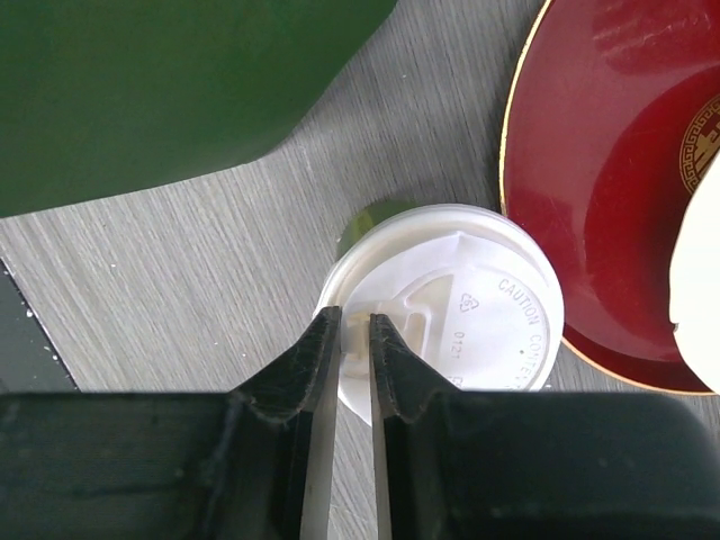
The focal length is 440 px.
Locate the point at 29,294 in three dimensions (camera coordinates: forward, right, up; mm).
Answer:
(259, -197, -15)

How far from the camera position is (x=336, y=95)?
23.7cm

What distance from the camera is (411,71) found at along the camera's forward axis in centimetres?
23.6

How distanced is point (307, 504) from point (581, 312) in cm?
25.7

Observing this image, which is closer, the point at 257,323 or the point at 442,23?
the point at 442,23

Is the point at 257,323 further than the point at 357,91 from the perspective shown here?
Yes

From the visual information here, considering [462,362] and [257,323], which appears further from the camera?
[257,323]

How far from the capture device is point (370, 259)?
5.74 inches

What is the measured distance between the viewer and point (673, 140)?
0.251m

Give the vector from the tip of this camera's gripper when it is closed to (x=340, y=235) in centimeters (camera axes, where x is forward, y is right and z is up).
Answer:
(11.1, -1.0, 3.8)

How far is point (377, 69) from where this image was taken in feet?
0.770

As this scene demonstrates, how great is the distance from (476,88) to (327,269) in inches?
5.20

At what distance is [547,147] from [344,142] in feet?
0.376

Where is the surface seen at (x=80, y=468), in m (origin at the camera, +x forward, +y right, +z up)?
(0.031, -0.020, -0.014)

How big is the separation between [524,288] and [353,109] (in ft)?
0.473

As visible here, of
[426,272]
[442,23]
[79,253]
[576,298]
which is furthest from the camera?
[576,298]

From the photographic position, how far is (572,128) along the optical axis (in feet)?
0.806

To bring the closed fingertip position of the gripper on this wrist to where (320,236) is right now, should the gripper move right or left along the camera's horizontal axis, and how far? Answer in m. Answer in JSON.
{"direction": "left", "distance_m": 0.022}

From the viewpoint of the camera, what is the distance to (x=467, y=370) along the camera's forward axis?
0.507ft

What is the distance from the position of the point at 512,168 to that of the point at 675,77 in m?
0.102

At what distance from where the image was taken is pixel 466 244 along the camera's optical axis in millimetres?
140

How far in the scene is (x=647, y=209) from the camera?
10.31 inches

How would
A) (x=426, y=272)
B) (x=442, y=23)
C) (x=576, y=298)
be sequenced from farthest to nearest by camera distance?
(x=576, y=298), (x=442, y=23), (x=426, y=272)

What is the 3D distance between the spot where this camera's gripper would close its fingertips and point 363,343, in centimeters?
0.9

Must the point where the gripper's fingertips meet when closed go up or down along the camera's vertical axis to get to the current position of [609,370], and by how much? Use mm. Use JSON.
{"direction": "down", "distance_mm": 44}

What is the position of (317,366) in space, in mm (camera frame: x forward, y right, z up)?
(94, -9, -21)

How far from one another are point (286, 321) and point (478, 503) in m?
0.251
